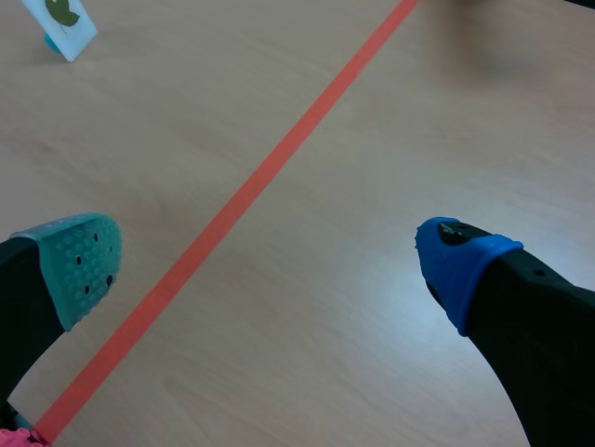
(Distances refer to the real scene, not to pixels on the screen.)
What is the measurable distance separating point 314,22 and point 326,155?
8.30 inches

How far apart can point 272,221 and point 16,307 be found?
26.0 cm

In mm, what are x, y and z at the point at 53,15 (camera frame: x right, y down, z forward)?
(-277, -229, 398)

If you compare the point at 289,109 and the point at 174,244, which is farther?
the point at 289,109

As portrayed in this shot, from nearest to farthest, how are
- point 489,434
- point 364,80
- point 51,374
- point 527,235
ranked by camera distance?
point 489,434, point 51,374, point 527,235, point 364,80

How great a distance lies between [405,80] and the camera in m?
0.411

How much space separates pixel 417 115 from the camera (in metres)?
0.387

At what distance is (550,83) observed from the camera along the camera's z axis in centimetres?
40.1

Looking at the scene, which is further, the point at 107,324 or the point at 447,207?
the point at 447,207

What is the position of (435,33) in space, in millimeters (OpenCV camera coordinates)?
(164, -232, 445)

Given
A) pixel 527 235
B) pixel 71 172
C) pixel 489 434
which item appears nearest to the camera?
pixel 489 434

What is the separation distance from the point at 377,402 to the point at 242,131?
28.3cm

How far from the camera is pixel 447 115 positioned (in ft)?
1.265

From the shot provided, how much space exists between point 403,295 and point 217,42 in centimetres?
37.5

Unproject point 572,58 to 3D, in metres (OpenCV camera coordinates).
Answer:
(0.313, -0.191, 0.418)

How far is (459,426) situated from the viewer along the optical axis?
25.4 centimetres

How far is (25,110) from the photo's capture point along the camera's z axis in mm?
408

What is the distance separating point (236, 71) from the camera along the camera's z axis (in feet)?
1.399

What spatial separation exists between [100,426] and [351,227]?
9.81 inches

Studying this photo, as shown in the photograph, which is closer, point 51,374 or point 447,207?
point 51,374

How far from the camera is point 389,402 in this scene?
26.4 centimetres

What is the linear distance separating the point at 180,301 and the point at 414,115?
0.297m

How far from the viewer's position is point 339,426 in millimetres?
258
